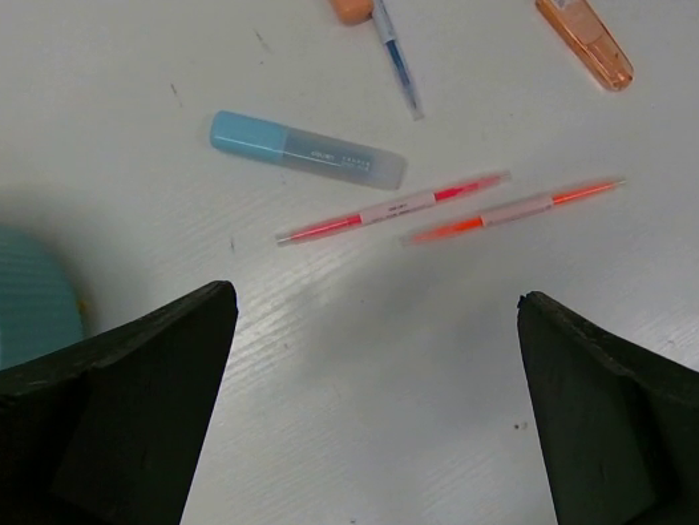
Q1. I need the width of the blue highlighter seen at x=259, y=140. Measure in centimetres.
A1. 2.3 centimetres

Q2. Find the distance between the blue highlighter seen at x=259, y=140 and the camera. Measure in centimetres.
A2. 31.3 centimetres

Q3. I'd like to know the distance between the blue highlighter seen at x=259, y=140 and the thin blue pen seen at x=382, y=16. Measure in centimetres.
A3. 11.5 centimetres

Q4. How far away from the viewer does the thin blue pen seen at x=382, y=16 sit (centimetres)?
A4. 33.8 centimetres

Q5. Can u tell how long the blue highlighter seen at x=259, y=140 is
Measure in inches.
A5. 4.7 inches

